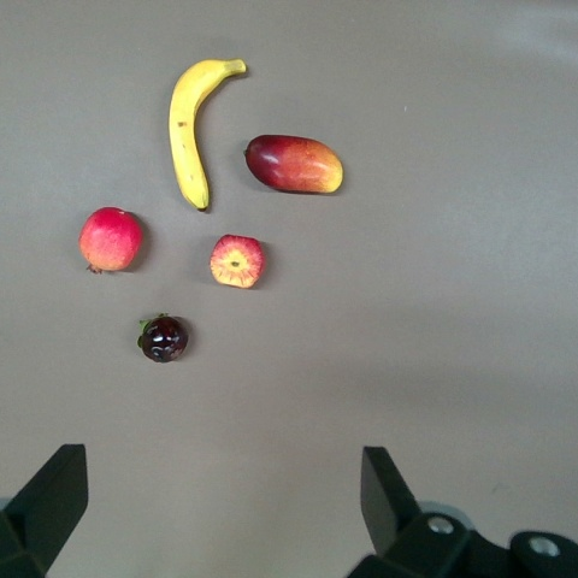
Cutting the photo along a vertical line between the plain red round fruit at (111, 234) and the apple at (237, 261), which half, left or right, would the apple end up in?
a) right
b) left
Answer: a
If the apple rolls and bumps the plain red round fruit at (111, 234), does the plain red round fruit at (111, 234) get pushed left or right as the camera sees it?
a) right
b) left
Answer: b
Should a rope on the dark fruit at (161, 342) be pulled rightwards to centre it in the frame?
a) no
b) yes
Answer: b
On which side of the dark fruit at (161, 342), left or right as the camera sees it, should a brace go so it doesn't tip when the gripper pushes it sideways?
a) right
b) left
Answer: b
